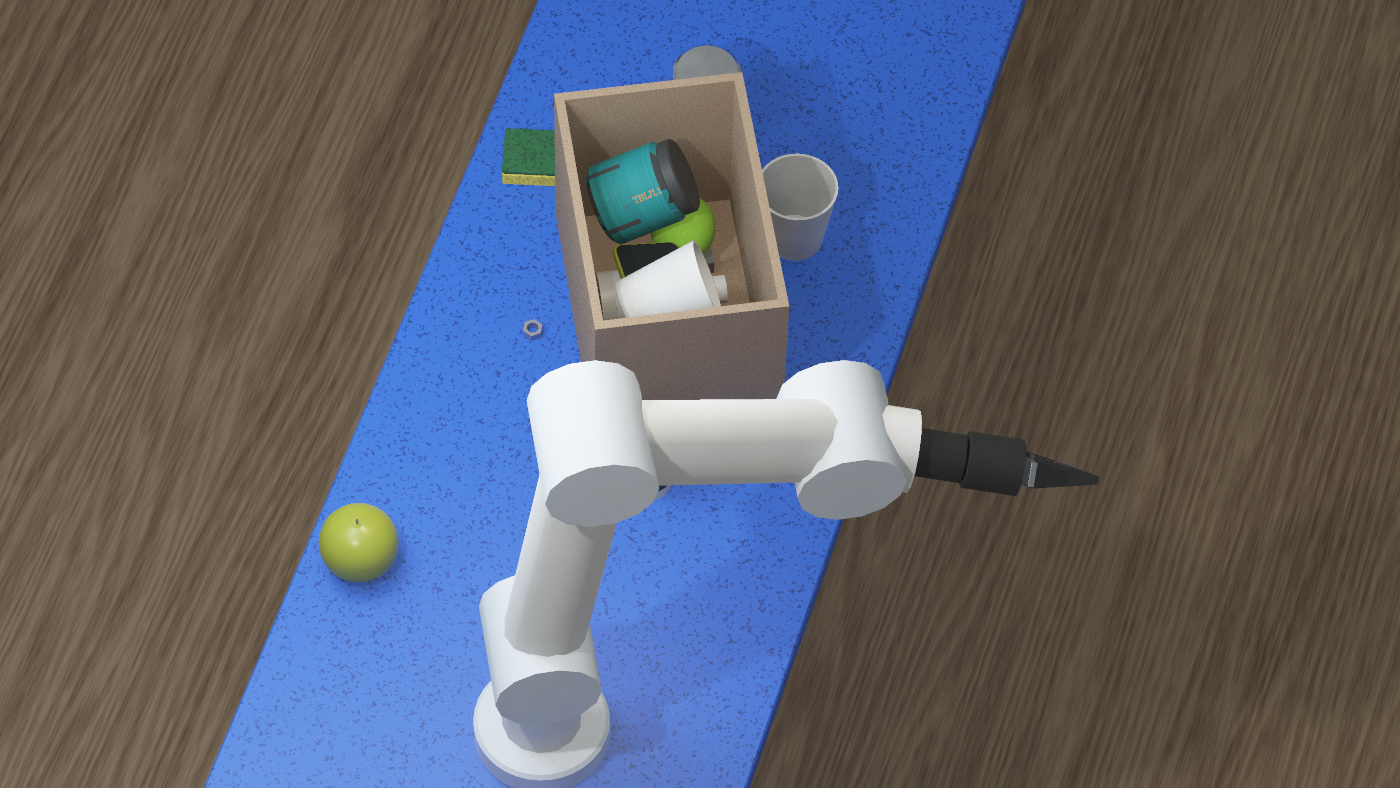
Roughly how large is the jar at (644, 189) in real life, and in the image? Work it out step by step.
True size ≈ 11.1 cm
Opposite edges: (594, 209), (691, 171)
Apparent size = √((691 − 594)² + (209 − 171)²) = 104 px
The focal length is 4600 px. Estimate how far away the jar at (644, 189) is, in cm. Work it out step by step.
Distance from the camera = focal length × true size / apparent size = 4600 × 11.1 / 104 = 491.0 cm
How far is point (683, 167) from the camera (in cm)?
487.5
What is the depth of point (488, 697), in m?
4.650
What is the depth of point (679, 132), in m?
4.908
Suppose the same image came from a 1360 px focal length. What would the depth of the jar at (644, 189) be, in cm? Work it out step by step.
Distance from the camera = focal length × true size / apparent size = 1360 × 11.1 / 104 = 145.2 cm
